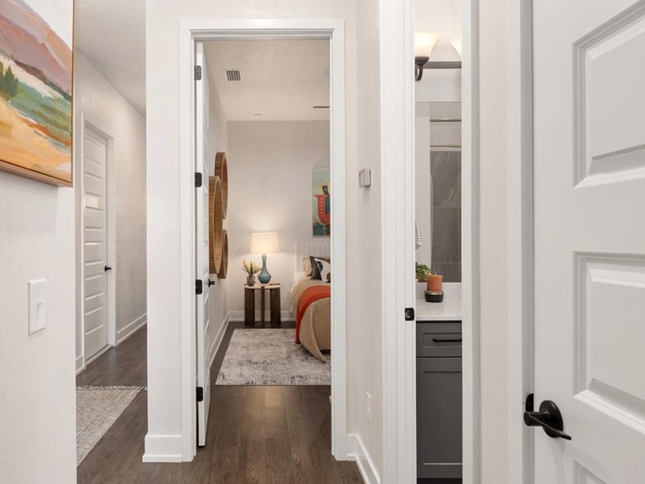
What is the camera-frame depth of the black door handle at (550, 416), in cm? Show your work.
Edge pixels: (523, 415), (571, 437)
Real span across the view ≈ 9.1 cm
Span in pixels = √((571 − 523)² + (437 − 415)²) = 53 px
Focal length ≈ 440 px
Depth = focal length × real span / span in pixels = 440 × 9.1 / 53 = 75.5 cm
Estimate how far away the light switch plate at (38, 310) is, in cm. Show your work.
Edge pixels: (37, 279), (37, 332)
Real span across the view ≈ 11.9 cm
Span in pixels = 332 − 279 = 53 px
Depth = focal length × real span / span in pixels = 440 × 11.9 / 53 = 98.8 cm
